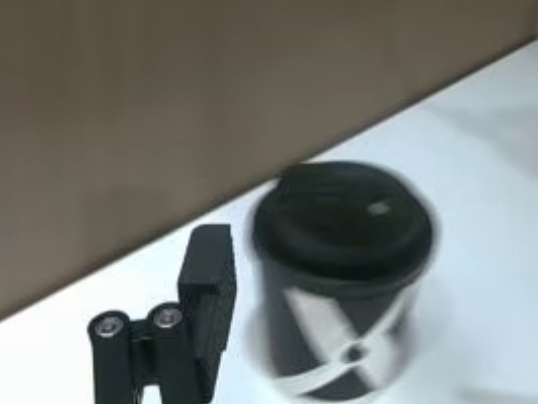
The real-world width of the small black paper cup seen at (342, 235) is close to 0.07 m.
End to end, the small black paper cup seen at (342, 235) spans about 0.12 m.
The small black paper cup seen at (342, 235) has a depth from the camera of 0.36 m.
